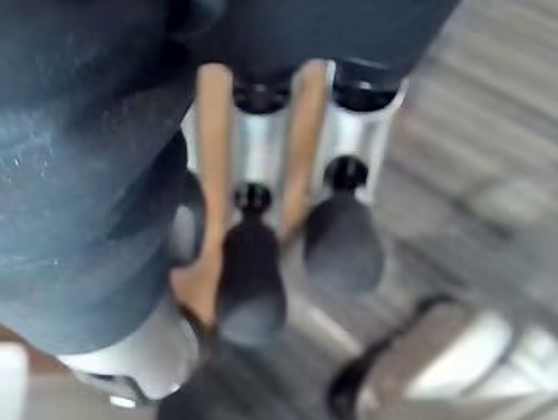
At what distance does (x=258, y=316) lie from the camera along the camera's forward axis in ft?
0.354

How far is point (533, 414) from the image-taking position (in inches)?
6.80

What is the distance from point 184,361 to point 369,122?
0.077m

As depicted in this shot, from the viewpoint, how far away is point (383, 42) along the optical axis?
93 millimetres

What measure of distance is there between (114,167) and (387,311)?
53.5 centimetres

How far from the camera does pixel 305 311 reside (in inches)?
22.82

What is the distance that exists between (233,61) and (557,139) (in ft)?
1.856

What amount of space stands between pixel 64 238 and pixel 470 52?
619 mm

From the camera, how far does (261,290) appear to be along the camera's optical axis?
111 millimetres

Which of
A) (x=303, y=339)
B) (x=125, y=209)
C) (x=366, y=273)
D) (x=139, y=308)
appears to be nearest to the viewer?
(x=125, y=209)

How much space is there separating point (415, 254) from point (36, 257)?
539mm

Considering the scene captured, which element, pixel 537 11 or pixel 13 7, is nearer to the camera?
pixel 13 7

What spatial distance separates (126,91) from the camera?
59 millimetres

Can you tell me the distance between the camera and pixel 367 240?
0.392ft

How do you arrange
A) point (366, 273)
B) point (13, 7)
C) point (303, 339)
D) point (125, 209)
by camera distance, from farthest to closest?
point (303, 339)
point (366, 273)
point (125, 209)
point (13, 7)

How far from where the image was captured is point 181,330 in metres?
0.115

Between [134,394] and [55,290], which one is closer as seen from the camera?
[55,290]

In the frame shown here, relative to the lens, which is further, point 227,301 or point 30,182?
point 227,301

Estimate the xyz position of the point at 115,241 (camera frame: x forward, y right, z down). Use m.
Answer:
(0.070, -0.025, 0.005)

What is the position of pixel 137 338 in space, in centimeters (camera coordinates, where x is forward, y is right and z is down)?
(9.6, -3.0, 2.7)

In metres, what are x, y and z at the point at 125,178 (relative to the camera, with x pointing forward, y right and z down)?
(0.063, -0.021, -0.004)

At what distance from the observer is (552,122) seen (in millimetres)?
568

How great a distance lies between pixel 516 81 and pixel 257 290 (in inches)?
22.27
